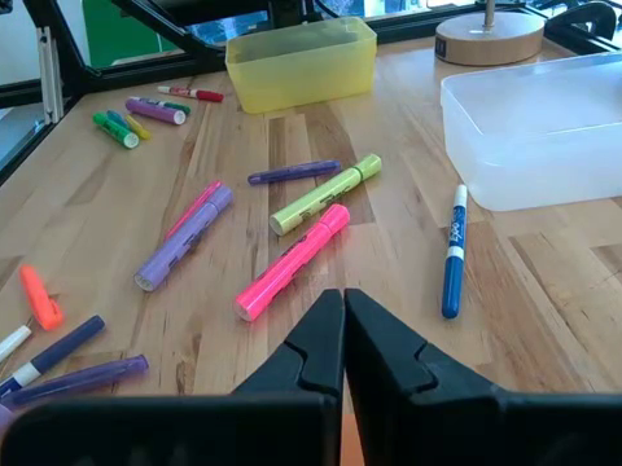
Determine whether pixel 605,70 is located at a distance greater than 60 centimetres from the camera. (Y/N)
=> N.
